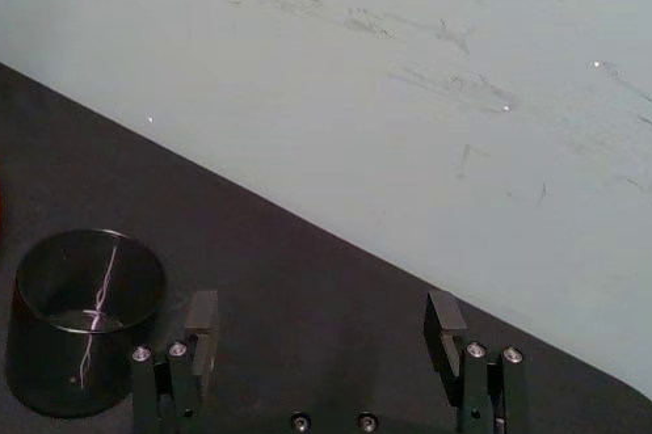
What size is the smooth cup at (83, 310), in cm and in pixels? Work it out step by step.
Real span ≈ 8.4 cm
Edge pixels: (57, 416), (103, 231)
Span in the image = √((103 - 57)² + (416 - 231)²) = 191 px
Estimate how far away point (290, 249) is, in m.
0.393
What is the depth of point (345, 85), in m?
0.396
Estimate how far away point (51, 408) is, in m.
0.225
